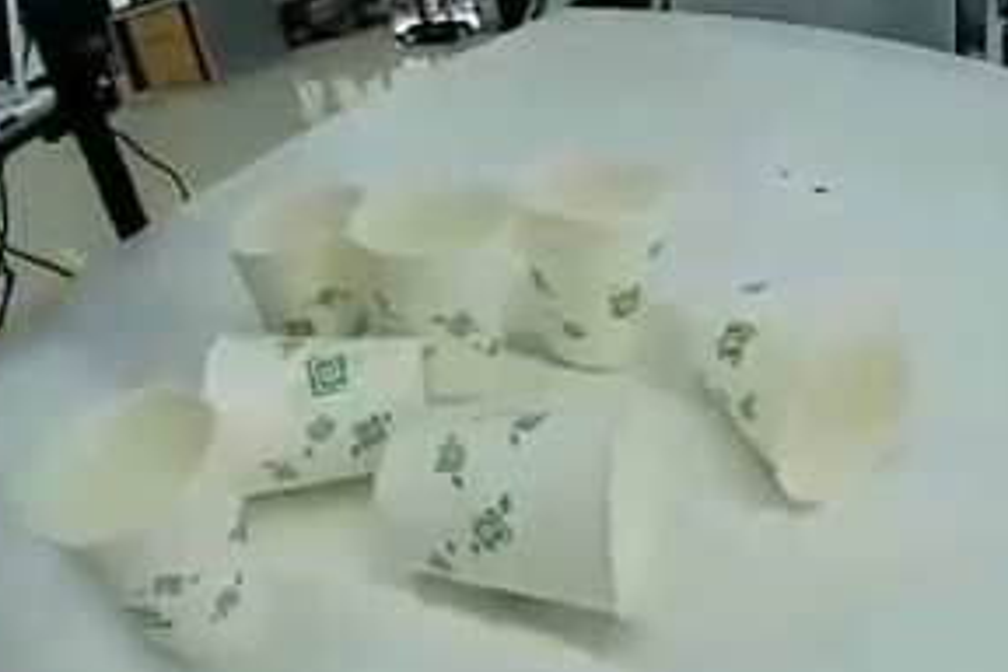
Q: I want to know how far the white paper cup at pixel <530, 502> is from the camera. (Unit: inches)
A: 8
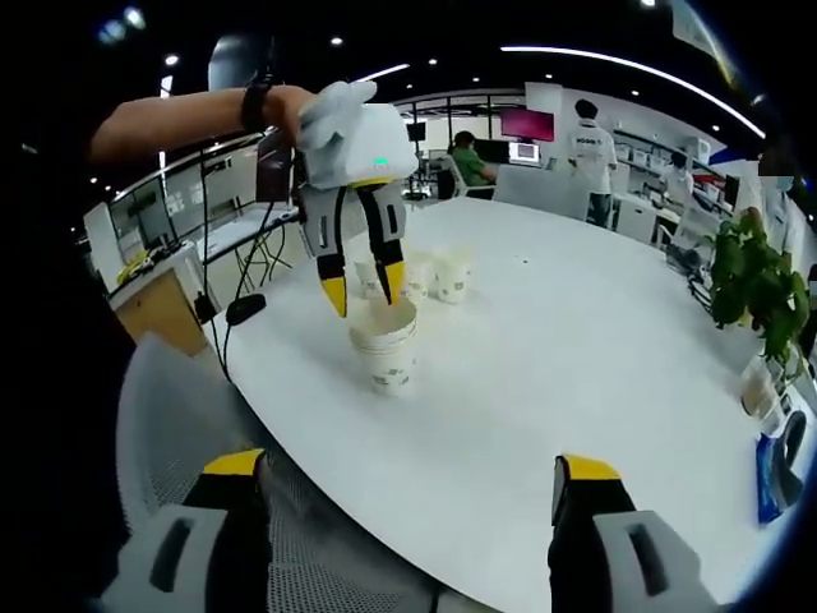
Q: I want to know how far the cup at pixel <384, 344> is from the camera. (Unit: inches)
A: 10
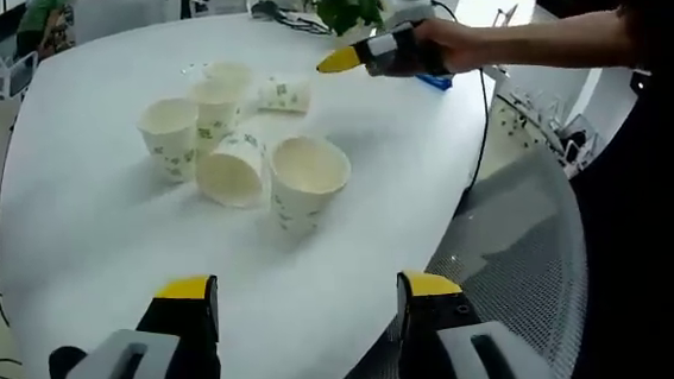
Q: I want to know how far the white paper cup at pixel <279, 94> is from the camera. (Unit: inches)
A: 16
